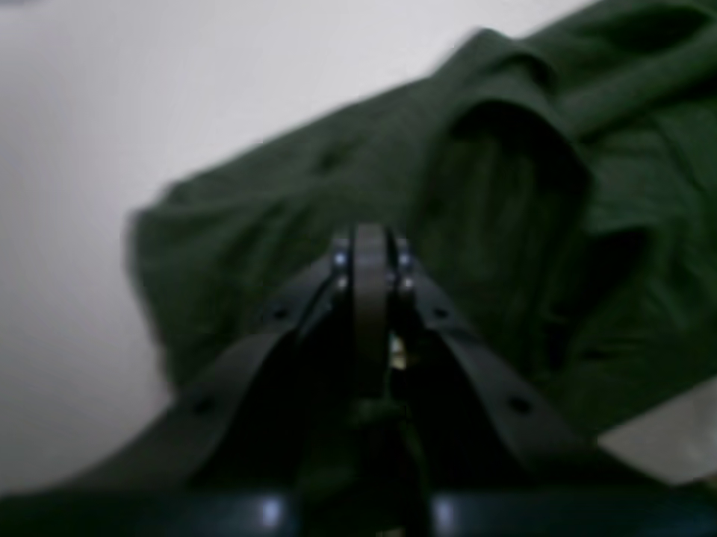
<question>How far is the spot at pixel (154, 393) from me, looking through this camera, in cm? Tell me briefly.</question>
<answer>The spot at pixel (154, 393) has a depth from the camera of 21.5cm.</answer>
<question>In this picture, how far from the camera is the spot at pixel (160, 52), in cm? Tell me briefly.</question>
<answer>Looking through the camera, the spot at pixel (160, 52) is about 22.5cm away.</answer>
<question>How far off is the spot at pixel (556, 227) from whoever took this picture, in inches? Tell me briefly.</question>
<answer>From the viewpoint of this photo, the spot at pixel (556, 227) is 6.8in away.</answer>
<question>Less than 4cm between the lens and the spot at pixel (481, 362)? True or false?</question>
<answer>False.</answer>
